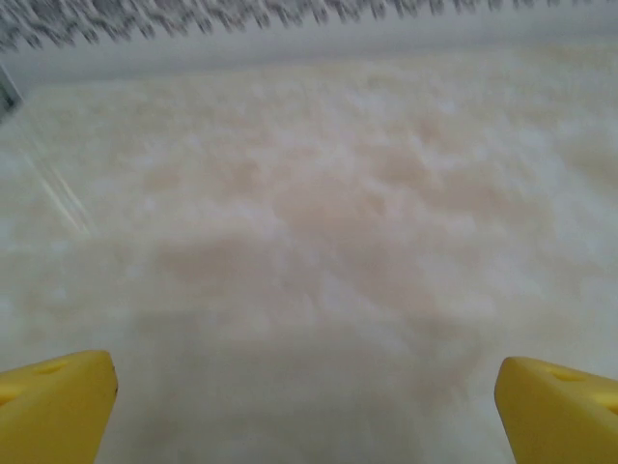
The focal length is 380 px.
> Let me know the depth of the spot at (528, 241).
roughly 0.215 m
> Of the spot at (38, 274) and the spot at (62, 218), which lies nearer to the camera?
the spot at (38, 274)
> Is distance camera to the spot at (40, 333) smaller than 0.4 m? Write 1 for yes and 0 for no.
1
> How far is the spot at (40, 333) located from the spot at (528, 241)?
roughly 0.269 m
> How much distance separates the camera from the spot at (447, 428)?
roughly 0.150 m
> The spot at (159, 272) or the spot at (541, 348): which one is farther away from the camera?
the spot at (159, 272)
> How far would I have to move to get from the spot at (541, 348) to the spot at (159, 272) in a straight line?
roughly 0.198 m
